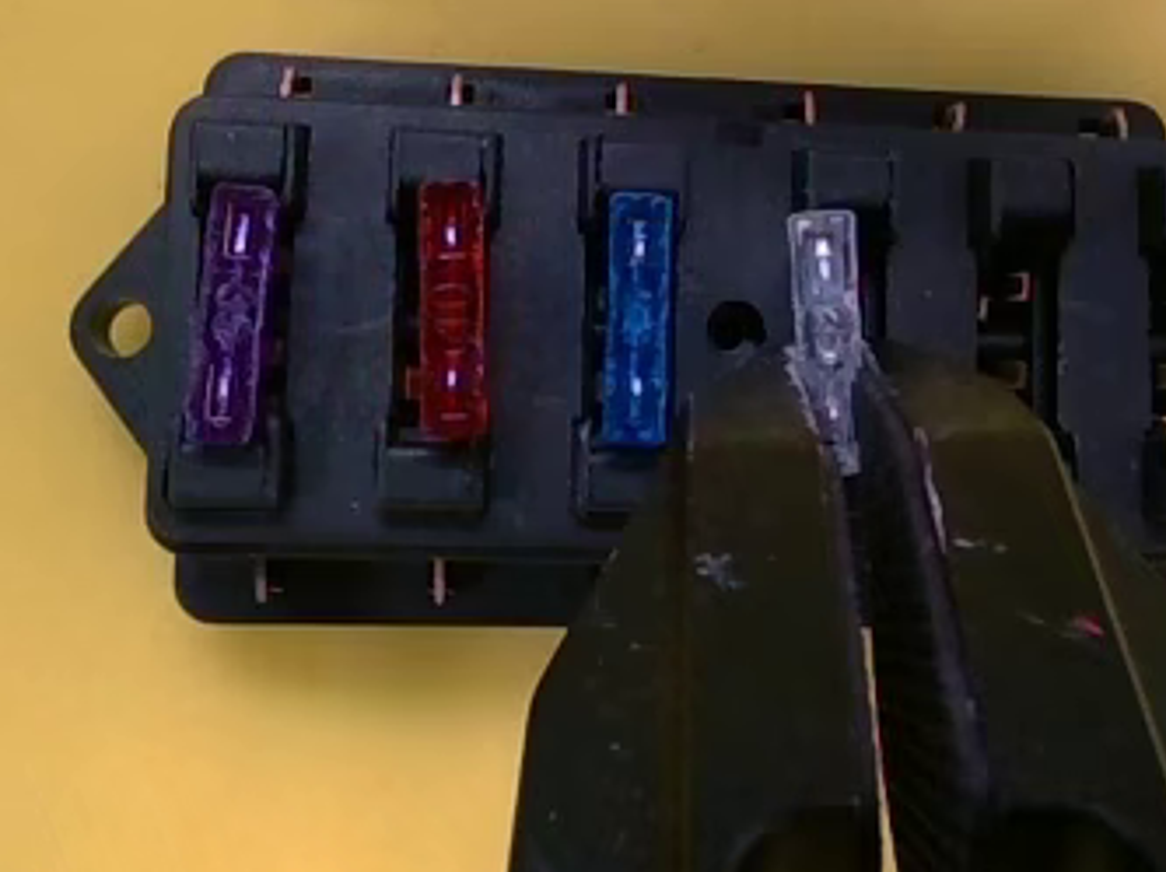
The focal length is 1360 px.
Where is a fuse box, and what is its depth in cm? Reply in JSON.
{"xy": [698, 355], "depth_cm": 10.8}
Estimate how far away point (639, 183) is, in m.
0.109
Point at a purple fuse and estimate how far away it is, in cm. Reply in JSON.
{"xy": [239, 309], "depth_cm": 10.3}
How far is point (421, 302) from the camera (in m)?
0.105
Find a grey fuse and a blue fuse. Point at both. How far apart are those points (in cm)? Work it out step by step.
Grey fuse: pixel (817, 309), depth ≈ 10.7 cm
Blue fuse: pixel (632, 316), depth ≈ 10.6 cm
Offset across the image ≈ 1.5 cm
Depth offset = 10.7 - 10.6 = 0.1 cm
Total distance = √(offset across the image² + depth offset²) = √(1.5² + 0.1²) = 1.5 cm
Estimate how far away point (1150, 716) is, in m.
0.062
